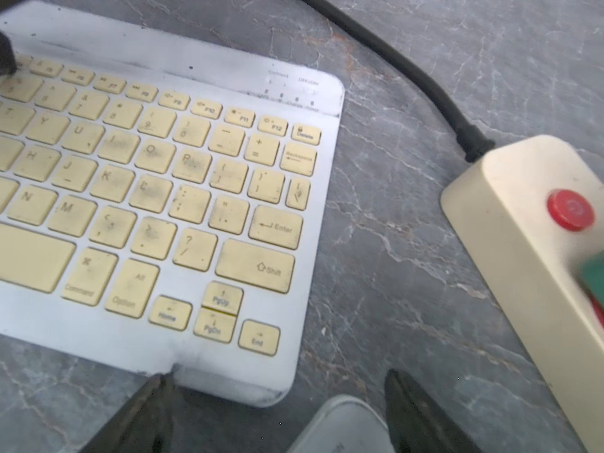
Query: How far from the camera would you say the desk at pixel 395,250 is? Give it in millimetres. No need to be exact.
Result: 134 mm
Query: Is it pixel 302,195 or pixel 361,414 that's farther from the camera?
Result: pixel 302,195
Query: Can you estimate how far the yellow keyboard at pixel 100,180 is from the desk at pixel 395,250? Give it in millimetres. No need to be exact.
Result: 131 mm
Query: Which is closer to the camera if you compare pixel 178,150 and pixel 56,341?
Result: pixel 56,341
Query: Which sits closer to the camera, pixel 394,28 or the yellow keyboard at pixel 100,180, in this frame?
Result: the yellow keyboard at pixel 100,180
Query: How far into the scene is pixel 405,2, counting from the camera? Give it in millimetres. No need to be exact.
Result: 207 mm
